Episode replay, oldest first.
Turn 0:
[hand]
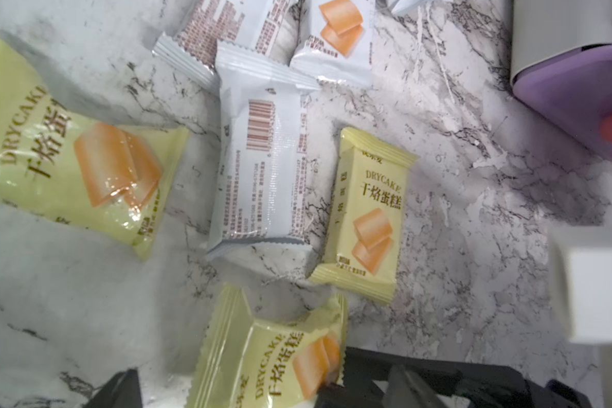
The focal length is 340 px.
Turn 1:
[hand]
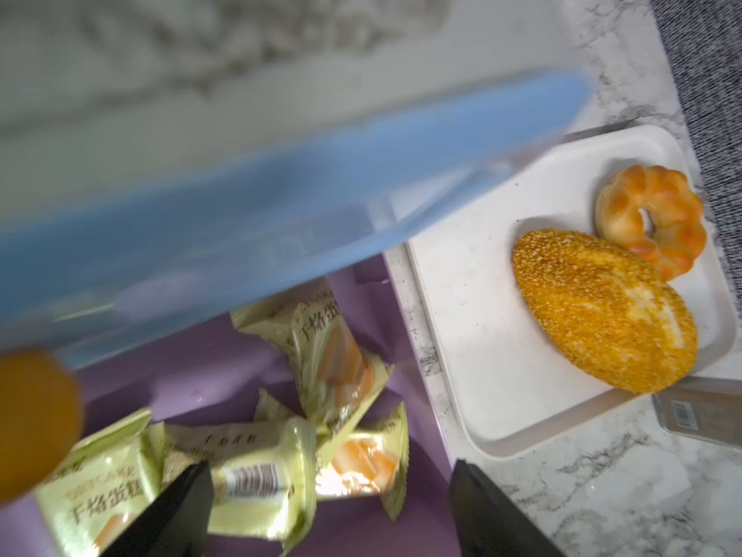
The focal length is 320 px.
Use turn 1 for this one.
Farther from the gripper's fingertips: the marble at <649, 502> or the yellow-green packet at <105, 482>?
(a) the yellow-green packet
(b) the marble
b

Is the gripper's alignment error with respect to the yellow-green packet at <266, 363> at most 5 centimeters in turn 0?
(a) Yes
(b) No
a

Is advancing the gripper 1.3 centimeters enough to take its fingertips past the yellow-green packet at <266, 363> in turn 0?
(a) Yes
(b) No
b

